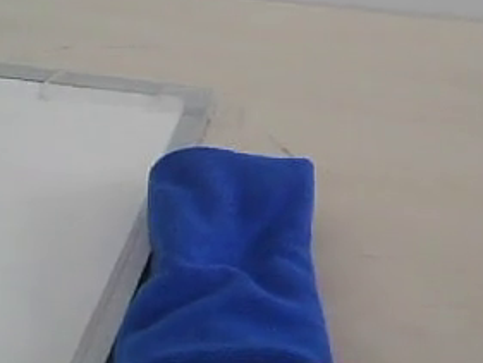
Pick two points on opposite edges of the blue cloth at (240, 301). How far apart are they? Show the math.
Real span: about 7.7 cm
Edge pixels: (140, 289), (322, 311)
Span in the image = sqrt((322 - 140)^2 + (311 - 289)^2) = 183 px
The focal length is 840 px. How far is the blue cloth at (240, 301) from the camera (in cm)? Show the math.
Distance from the camera = focal length * real span / span in the image = 840 * 7.7 / 183 = 35.3 cm
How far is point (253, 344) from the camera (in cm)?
32.0
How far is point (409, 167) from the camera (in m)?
0.493
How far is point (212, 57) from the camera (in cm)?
59.0
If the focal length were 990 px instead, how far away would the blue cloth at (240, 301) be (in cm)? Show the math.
Distance from the camera = focal length * real span / span in the image = 990 * 7.7 / 183 = 41.7 cm
